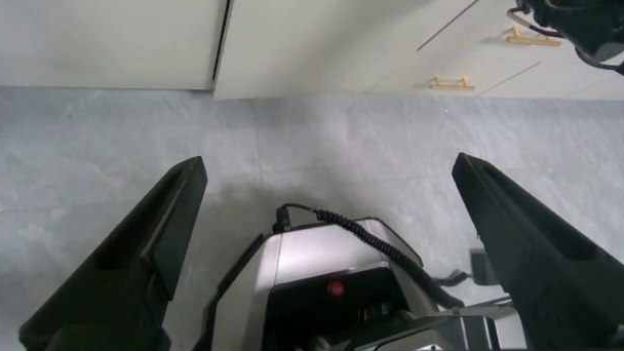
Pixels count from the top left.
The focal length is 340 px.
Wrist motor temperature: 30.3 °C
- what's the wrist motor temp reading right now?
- The wrist motor temperature reads 30.3 °C.
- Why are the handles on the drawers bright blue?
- They're gold-coloured, not blue.
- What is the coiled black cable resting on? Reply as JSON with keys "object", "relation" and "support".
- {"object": "coiled black cable", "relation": "on", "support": "silver and black machine"}
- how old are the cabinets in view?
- Can't tell from a photo.
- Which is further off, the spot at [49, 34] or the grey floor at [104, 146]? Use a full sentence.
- Between the spot at [49, 34] and the grey floor at [104, 146], the greater distance from the camera belongs to the grey floor at [104, 146].
